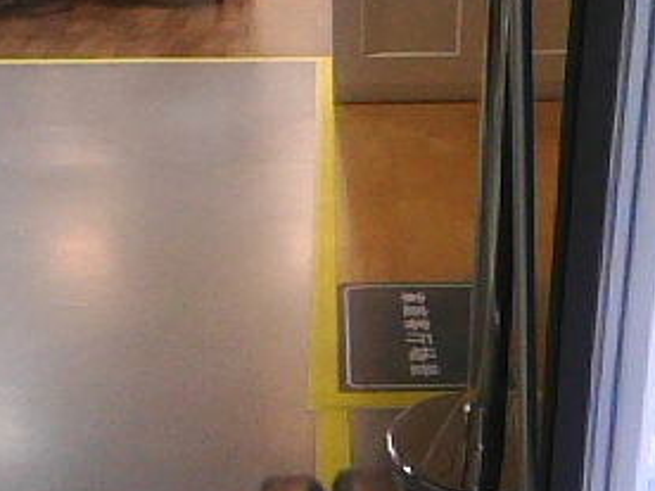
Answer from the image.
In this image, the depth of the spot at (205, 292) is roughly 2.38 m.
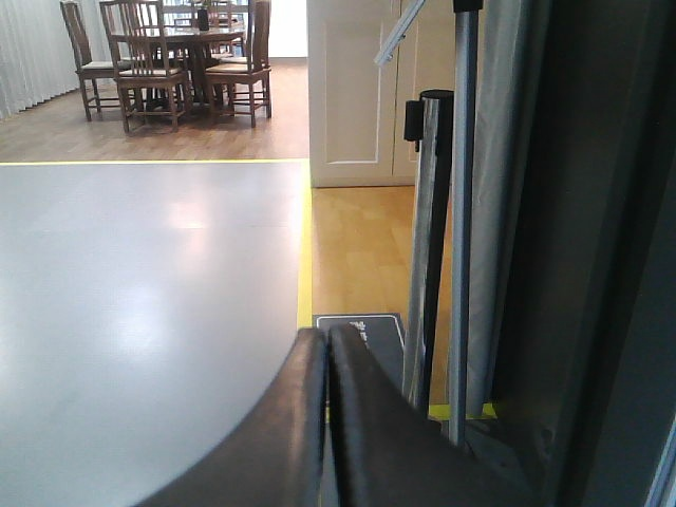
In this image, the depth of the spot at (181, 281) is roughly 2.08 m.
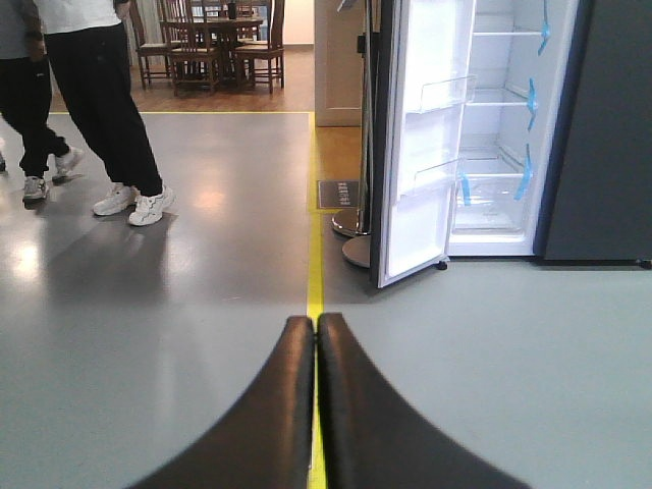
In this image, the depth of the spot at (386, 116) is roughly 1.51 m.
